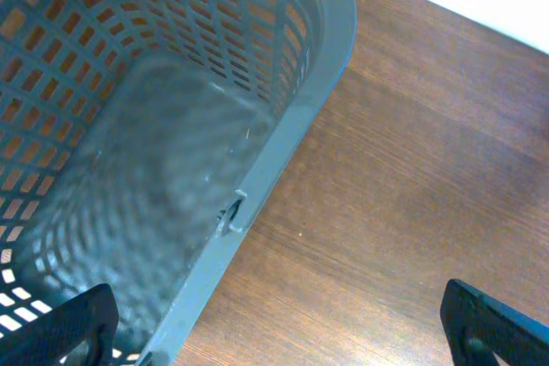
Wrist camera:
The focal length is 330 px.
Question: Would a 30 inches advance of the TCP along its approach vector fall short of the grey basket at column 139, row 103?
[A] No [B] Yes
Answer: A

Question: am i left of the grey basket
[A] No [B] Yes
Answer: A

